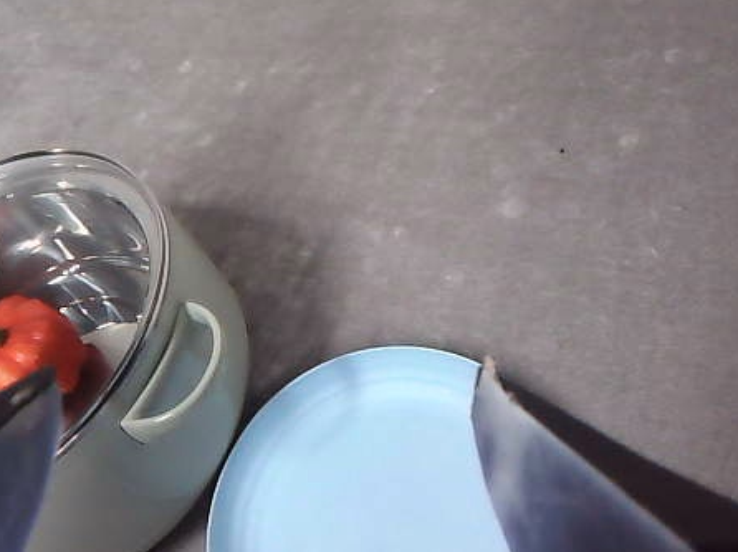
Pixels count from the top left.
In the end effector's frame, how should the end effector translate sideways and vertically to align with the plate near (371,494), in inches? The gripper should go 2.3 in right and 8.2 in down.
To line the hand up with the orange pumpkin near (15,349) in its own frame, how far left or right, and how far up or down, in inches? Go 5.7 in left and 5.6 in down.
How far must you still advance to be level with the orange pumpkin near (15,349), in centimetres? 26.7 cm.
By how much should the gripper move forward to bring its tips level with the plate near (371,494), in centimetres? 22.1 cm ahead.
